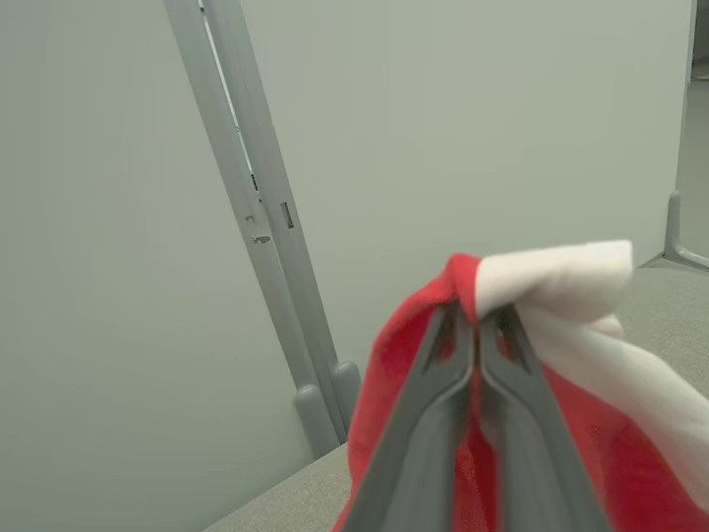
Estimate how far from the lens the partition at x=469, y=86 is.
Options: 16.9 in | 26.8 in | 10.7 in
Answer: 26.8 in
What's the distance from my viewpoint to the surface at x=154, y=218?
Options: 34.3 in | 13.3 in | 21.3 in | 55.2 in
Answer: 21.3 in
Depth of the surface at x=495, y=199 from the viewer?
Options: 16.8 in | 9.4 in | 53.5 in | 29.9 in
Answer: 29.9 in
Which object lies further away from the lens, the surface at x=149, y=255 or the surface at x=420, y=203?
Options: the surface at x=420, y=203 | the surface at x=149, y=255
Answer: the surface at x=420, y=203
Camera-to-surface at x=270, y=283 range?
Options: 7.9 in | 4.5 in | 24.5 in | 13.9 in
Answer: 24.5 in
